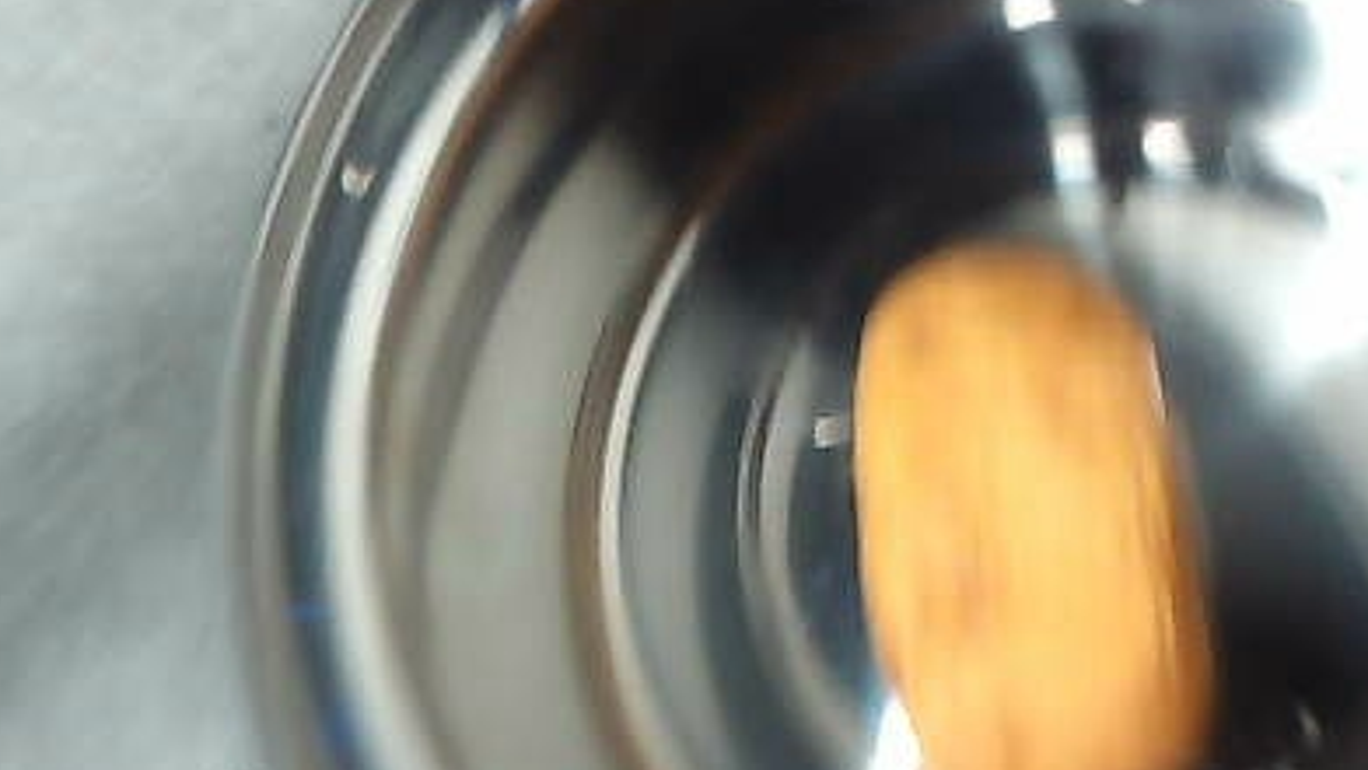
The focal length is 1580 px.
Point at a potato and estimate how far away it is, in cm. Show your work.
Position in the image: (1026, 533)
Edge pixels: (861, 575), (1189, 520)
Size in the image = √((1189 - 861)² + (575 - 520)²) = 333 px
Physical size ≈ 5.0 cm
Depth = focal length · physical size / size in the image = 1580 · 5.0 / 333 = 23.7 cm
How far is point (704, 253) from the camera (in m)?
0.283
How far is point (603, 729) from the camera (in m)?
0.265
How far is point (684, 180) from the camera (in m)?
0.276
